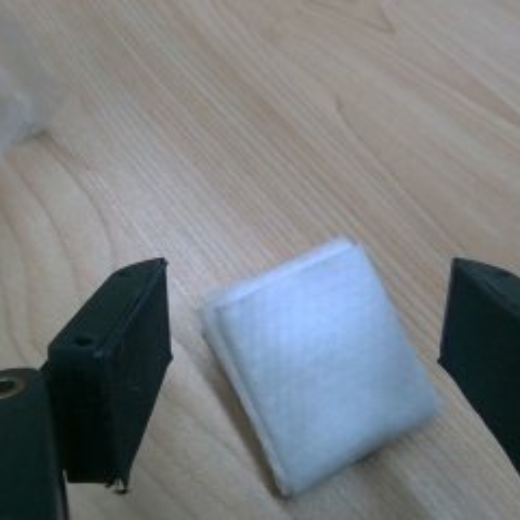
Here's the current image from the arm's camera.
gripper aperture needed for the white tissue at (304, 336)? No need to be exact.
Roughly 4 centimetres.
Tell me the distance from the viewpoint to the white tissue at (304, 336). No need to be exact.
That's 11 centimetres.
